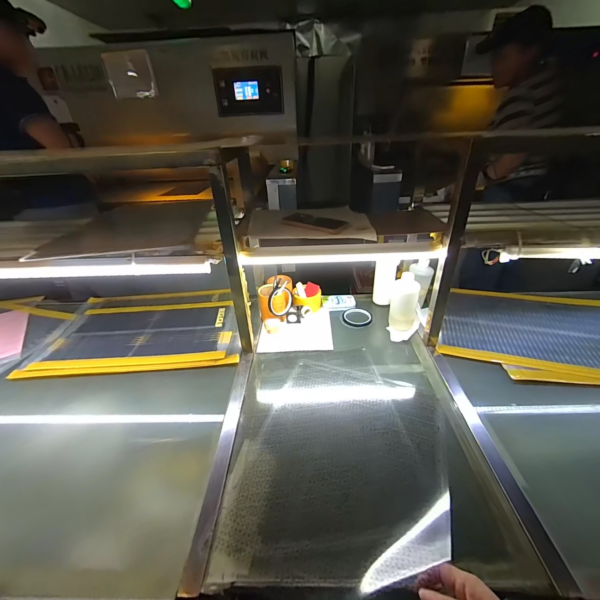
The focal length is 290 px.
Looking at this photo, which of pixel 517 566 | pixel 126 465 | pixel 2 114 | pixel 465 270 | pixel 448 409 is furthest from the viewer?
pixel 465 270

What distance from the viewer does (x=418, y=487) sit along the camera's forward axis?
1.634ft

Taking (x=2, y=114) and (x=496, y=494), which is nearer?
(x=496, y=494)

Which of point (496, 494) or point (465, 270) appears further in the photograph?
point (465, 270)

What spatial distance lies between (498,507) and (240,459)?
44.5cm

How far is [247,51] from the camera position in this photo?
210.7 centimetres

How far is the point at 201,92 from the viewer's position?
7.652 ft

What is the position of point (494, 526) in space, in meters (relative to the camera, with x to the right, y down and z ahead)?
(0.301, 0.350, 0.450)

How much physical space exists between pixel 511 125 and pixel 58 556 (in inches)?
83.14

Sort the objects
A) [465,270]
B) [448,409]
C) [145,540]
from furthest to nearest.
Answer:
[465,270] > [448,409] > [145,540]

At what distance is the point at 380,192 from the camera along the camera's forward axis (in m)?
1.820

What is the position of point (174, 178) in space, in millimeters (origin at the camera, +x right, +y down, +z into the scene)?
(-789, -762, 1832)

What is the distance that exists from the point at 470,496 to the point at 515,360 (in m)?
0.409

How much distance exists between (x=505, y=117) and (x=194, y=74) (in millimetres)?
2151

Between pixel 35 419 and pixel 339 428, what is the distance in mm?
1141

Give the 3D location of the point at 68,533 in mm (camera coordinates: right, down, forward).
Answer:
(-438, 442, 551)

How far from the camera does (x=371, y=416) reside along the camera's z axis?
2.055 ft

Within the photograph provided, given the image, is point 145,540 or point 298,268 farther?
point 298,268

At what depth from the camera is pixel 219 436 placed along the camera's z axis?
1.971 feet

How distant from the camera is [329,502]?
48.4 cm

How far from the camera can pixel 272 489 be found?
509 mm

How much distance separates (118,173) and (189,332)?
1321 millimetres

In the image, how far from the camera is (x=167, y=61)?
2143mm
